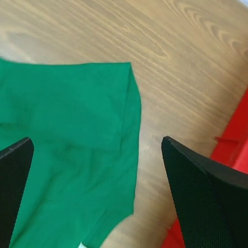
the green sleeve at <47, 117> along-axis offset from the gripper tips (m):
0.10
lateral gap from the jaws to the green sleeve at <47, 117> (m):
0.07 to the left
